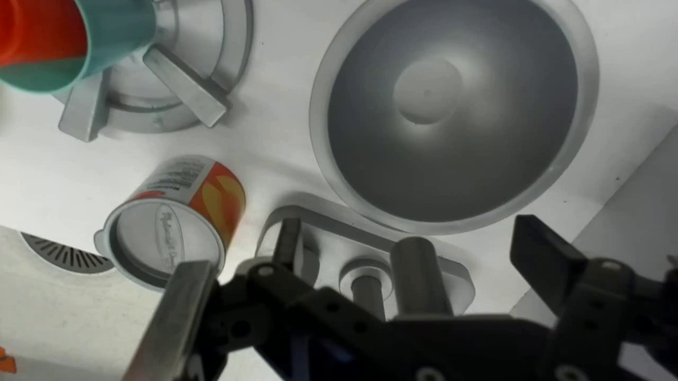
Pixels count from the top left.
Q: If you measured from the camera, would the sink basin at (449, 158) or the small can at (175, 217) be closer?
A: the small can
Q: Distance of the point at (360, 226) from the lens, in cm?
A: 29.3 cm
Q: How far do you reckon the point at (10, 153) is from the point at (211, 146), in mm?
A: 145 mm
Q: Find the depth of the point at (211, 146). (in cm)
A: 26.8 cm
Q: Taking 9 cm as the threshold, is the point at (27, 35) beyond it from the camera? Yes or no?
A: yes
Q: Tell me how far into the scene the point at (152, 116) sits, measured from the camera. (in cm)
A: 25.3 cm
